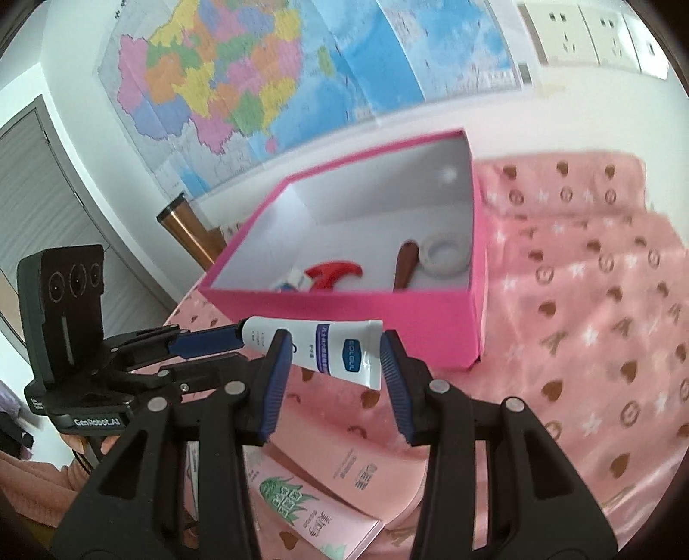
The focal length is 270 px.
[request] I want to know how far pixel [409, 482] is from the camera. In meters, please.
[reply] 0.133m.
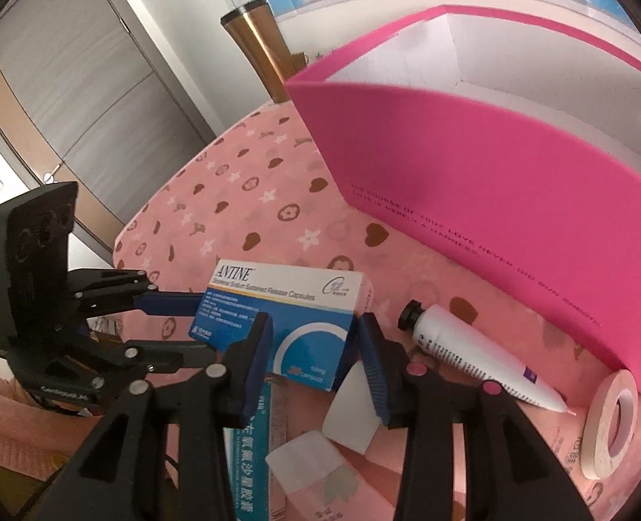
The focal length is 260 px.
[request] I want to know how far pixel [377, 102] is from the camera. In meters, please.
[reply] 0.091m.
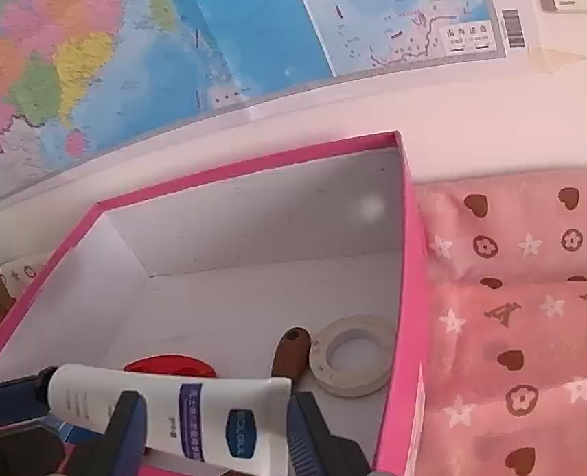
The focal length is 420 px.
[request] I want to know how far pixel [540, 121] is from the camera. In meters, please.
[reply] 0.278m.
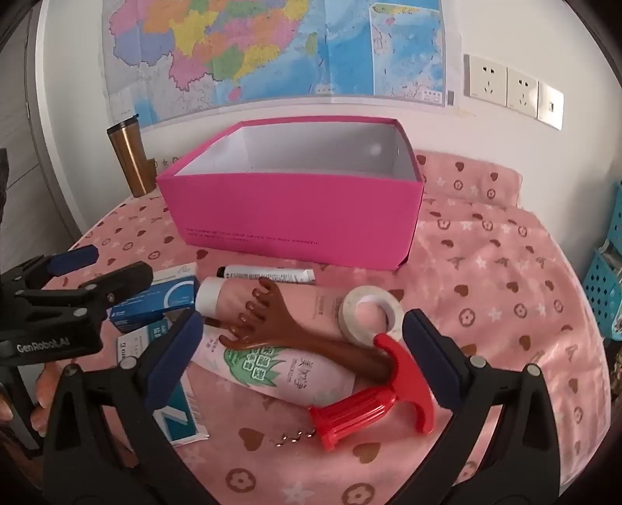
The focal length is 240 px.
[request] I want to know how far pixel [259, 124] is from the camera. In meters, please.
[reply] 0.405m.
